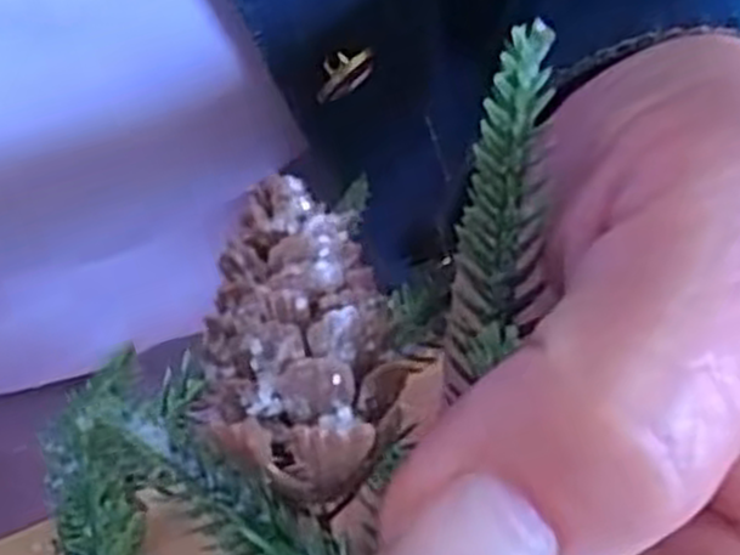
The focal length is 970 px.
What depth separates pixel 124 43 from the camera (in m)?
0.17

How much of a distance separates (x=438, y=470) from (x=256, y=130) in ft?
0.40

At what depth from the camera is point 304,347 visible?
10.0 centimetres

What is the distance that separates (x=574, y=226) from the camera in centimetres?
11.2

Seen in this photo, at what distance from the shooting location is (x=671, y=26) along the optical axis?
14.1 centimetres

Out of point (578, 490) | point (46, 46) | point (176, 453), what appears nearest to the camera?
point (578, 490)

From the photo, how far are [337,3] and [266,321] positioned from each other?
100 millimetres

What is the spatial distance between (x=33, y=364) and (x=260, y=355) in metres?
0.19

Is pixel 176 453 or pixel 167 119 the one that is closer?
pixel 176 453

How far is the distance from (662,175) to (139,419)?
7.1 cm

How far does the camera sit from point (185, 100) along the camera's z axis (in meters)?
0.19

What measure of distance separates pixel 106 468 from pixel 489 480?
2.30 inches

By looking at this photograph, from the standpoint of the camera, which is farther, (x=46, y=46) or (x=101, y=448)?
(x=46, y=46)

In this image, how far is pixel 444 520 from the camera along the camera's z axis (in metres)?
0.09

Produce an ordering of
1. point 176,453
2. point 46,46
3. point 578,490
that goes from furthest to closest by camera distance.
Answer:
point 46,46
point 176,453
point 578,490

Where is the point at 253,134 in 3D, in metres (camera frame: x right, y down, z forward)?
(-0.024, -0.030, 0.201)

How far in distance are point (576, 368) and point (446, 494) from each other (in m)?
0.02

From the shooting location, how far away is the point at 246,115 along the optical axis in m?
0.20

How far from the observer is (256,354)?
0.10m

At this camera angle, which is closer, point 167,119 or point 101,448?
point 101,448

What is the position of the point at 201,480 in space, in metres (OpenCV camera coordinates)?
(-0.021, 0.025, 0.117)

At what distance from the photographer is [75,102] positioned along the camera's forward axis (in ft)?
0.60

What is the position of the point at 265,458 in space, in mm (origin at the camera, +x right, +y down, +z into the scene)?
(-11, 18, 97)
